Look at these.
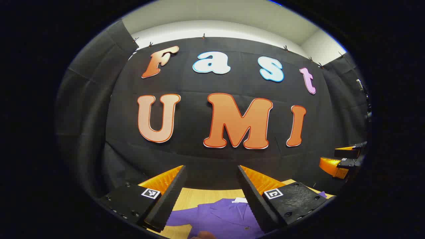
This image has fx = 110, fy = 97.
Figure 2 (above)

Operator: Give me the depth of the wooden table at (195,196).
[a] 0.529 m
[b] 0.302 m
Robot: [a]
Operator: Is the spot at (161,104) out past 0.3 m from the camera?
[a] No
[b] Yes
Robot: [b]
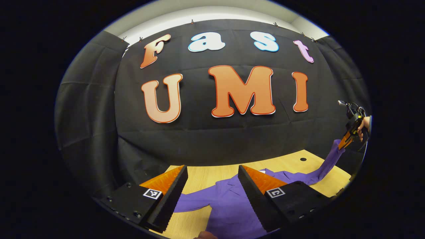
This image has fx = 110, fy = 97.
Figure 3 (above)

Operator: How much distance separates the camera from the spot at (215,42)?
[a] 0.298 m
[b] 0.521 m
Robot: [b]
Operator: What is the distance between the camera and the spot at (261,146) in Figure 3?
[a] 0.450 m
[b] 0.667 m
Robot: [b]
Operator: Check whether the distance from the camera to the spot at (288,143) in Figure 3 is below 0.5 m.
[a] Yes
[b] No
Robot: [b]
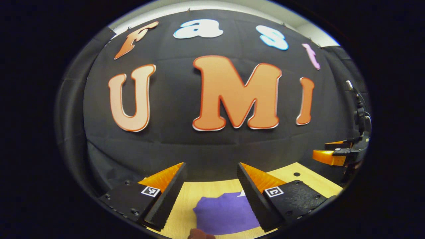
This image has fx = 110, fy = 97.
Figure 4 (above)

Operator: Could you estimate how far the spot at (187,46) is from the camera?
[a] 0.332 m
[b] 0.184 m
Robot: [a]
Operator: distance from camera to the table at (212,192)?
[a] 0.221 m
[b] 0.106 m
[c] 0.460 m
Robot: [c]
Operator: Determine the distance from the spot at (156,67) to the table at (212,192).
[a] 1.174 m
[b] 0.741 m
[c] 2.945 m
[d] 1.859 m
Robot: [b]
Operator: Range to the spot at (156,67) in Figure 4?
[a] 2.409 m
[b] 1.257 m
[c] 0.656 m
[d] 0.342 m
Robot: [d]
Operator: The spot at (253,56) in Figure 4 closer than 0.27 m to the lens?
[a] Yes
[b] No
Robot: [b]
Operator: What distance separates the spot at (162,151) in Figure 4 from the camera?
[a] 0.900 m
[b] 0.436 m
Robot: [b]
